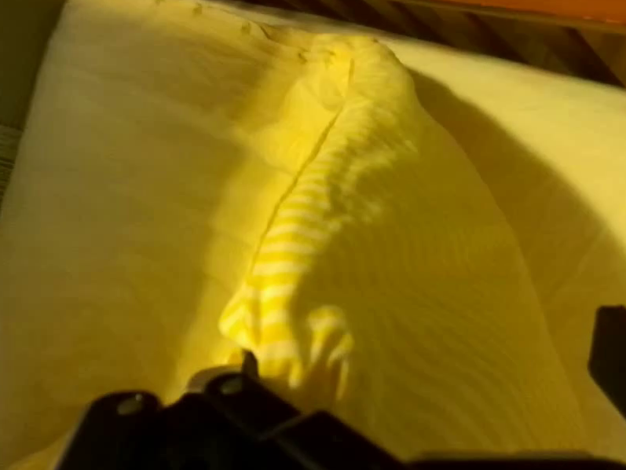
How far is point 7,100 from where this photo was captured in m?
1.352

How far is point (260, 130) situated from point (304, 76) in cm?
8.5

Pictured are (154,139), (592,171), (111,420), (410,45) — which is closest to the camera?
(111,420)

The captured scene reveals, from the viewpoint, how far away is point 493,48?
0.517 metres

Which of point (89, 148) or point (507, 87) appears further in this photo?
point (89, 148)

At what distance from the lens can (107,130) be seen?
99.3 centimetres

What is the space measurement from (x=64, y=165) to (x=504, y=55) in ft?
2.862

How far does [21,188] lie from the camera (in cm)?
126.4

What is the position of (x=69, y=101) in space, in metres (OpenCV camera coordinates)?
(-0.459, -0.251, 1.118)

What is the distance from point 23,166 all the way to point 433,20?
3.431 feet

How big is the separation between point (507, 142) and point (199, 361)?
1.491 ft

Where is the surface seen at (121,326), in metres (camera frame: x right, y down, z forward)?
(-0.287, 0.138, 0.870)

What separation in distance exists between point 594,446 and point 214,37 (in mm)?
666

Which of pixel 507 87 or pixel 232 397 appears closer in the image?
pixel 232 397

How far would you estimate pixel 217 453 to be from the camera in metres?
0.114

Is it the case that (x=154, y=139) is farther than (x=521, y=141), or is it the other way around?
(x=154, y=139)

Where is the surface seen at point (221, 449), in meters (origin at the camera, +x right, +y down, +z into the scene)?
(-0.018, 0.043, 0.113)

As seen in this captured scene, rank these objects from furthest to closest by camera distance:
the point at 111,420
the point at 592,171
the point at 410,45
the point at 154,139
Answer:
the point at 154,139
the point at 410,45
the point at 592,171
the point at 111,420

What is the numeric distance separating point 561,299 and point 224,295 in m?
0.405

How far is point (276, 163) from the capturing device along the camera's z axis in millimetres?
671

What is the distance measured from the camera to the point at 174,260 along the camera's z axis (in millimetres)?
788

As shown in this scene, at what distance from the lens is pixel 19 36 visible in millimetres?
1282

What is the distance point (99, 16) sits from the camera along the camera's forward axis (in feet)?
3.542
